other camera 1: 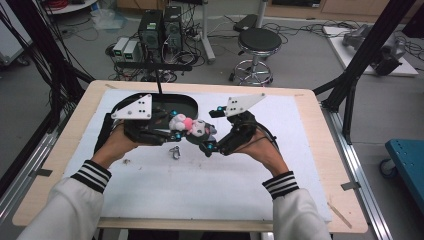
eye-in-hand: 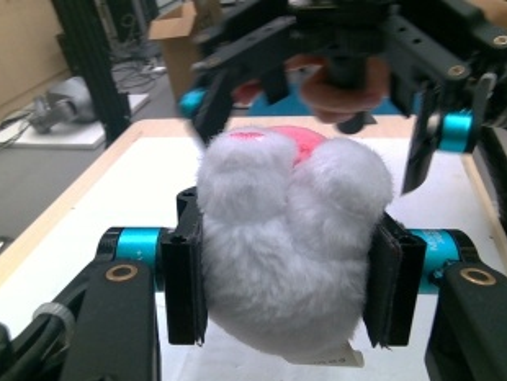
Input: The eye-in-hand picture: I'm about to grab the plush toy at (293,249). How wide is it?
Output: 0.04 m.
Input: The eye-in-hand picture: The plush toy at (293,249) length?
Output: 0.06 m.
